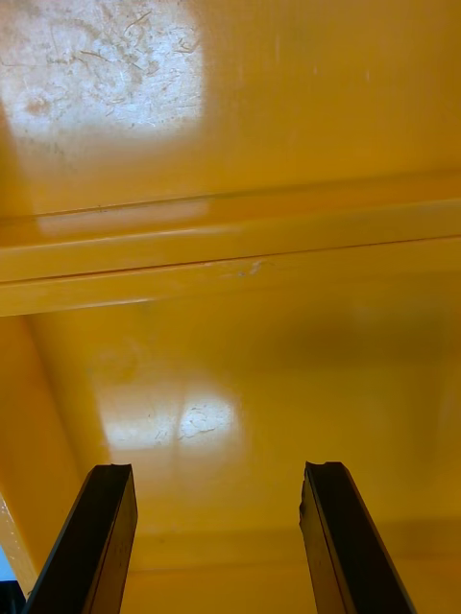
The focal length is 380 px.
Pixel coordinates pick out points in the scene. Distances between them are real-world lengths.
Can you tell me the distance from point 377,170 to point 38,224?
0.186m

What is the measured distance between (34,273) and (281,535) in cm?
28.4

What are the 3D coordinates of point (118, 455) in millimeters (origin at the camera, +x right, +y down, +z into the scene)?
(-77, 119, 282)

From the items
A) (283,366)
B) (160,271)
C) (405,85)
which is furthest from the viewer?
(283,366)

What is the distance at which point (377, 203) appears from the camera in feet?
0.504

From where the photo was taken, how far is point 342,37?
0.600ft

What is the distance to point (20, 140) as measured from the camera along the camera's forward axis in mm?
204

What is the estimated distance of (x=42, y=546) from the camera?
24.5cm

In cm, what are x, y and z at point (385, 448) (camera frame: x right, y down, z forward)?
(11.9, 11.0, 27.2)

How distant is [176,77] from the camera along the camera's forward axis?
0.191 metres

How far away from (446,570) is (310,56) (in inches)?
15.24

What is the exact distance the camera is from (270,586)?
0.307 m

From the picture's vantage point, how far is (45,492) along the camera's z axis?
251 mm

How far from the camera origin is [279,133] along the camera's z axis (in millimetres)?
199

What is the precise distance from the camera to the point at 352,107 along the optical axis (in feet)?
0.635

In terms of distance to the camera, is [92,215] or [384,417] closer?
[92,215]

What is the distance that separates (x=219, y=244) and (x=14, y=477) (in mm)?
191

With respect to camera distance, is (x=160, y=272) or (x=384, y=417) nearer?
(x=160, y=272)

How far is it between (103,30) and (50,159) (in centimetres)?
7.0

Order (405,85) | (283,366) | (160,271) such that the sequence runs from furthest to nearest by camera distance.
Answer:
(283,366)
(405,85)
(160,271)

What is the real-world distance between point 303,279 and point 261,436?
0.507 feet

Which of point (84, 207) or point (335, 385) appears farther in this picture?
point (335, 385)

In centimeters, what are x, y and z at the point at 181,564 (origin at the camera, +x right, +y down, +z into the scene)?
(-3.5, 23.2, 32.4)
